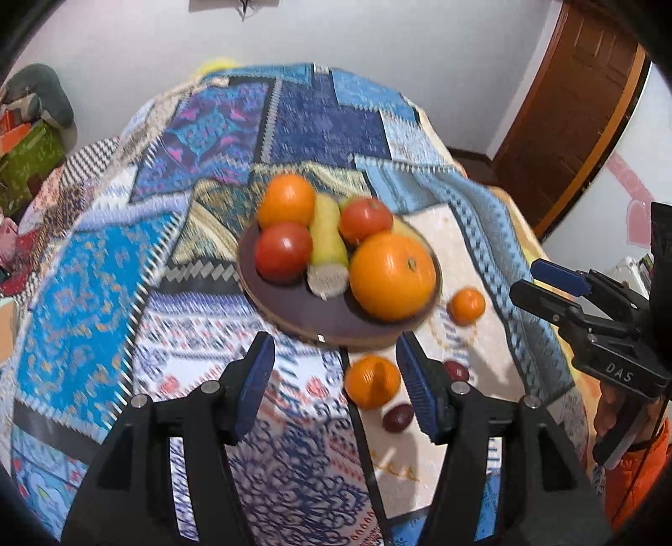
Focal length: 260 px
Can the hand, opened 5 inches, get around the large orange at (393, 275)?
yes

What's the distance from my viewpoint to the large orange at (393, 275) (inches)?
roughly 6.8 inches

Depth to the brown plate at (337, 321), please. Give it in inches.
roughly 7.6 inches

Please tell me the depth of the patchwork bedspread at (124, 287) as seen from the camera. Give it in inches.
roughly 7.3 inches

